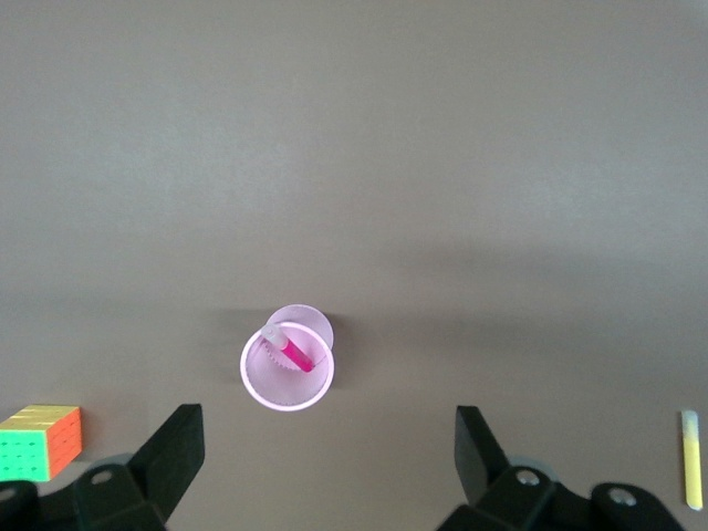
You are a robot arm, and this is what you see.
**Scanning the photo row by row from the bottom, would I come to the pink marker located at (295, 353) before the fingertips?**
no

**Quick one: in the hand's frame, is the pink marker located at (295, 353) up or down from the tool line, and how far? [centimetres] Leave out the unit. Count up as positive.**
-5.0

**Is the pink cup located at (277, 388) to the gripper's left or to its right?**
left

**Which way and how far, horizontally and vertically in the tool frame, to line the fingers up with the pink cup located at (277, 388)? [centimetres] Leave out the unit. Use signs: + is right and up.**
-7.5, -8.8

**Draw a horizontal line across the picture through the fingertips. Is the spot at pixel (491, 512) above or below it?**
below

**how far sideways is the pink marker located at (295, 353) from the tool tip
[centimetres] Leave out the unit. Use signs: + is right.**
-5.4

